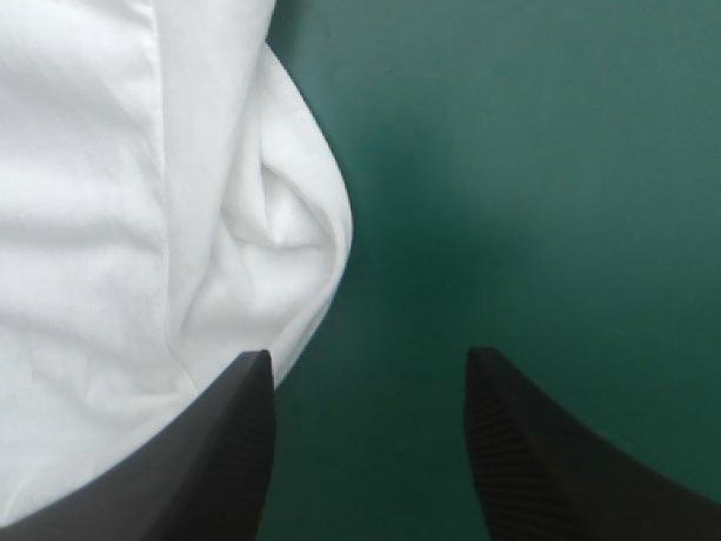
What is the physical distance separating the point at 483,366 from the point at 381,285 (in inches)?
3.80

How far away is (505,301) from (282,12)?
123mm

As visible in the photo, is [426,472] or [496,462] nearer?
[496,462]

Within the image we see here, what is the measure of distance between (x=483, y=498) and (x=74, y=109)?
0.166 metres

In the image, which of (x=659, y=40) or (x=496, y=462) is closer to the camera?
(x=496, y=462)

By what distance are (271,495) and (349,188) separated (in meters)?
0.118

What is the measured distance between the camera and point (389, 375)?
0.209m

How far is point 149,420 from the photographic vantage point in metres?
0.207

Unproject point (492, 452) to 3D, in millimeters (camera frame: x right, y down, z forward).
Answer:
(23, 31, 103)

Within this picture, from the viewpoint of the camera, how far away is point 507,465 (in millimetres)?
95

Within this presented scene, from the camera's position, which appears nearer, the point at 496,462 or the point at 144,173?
the point at 496,462

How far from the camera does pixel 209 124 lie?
0.182 meters

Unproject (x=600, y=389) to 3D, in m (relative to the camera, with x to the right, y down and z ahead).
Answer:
(0.083, 0.041, 0.206)

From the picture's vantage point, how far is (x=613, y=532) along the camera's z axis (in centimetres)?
6.2

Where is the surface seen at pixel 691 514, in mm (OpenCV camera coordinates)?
(36, 27, 66)

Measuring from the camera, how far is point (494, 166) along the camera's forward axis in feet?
0.634

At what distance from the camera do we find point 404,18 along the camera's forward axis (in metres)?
0.187

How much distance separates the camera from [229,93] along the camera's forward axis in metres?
0.174

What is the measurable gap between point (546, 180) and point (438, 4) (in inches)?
2.67

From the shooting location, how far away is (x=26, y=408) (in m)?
0.213

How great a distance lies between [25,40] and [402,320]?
15.2 cm
